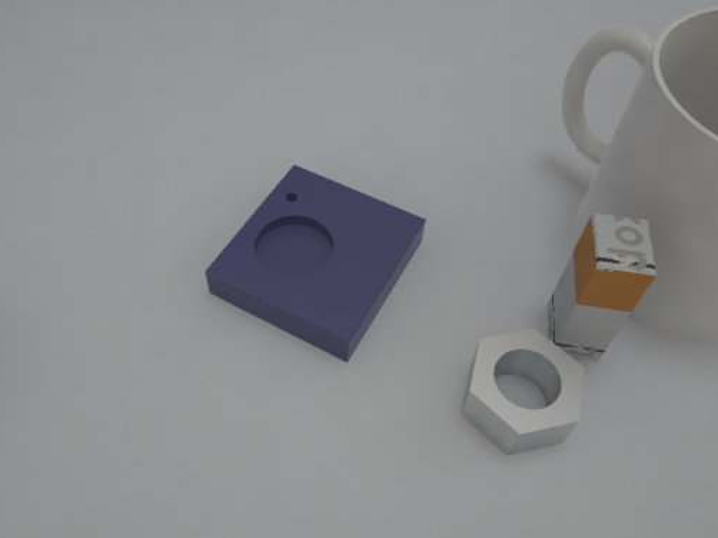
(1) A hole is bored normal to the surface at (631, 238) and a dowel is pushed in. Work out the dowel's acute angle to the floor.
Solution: 90°
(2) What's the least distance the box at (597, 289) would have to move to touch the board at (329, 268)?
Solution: 2.4 in
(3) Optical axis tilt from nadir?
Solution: 36°
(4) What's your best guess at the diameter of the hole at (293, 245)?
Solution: 1.3 in
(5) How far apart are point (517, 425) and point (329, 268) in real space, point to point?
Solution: 3.8 in
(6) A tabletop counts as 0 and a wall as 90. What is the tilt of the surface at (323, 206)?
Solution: 0°
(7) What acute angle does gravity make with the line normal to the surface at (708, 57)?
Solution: 90°
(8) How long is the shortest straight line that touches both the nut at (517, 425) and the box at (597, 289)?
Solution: 0.3 in
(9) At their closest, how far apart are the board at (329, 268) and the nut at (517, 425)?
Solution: 1.7 in
